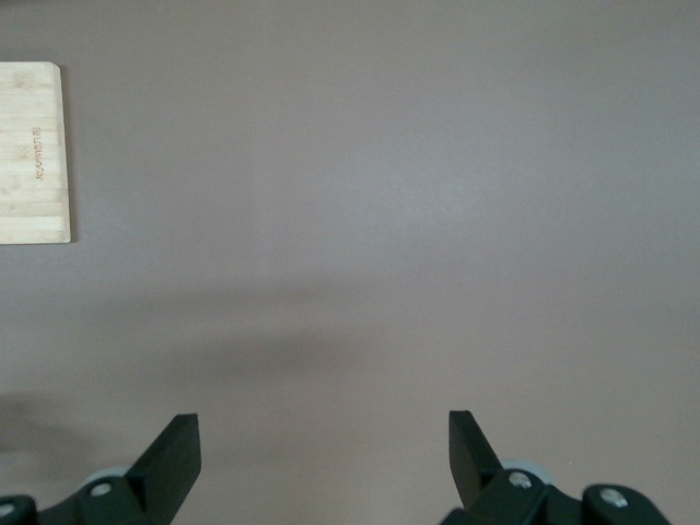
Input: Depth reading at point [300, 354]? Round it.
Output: 59cm
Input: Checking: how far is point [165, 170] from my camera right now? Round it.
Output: 57cm
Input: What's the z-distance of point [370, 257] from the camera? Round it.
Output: 58cm
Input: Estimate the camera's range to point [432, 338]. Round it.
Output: 59cm
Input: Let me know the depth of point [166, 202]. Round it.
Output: 58cm
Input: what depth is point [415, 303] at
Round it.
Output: 59cm
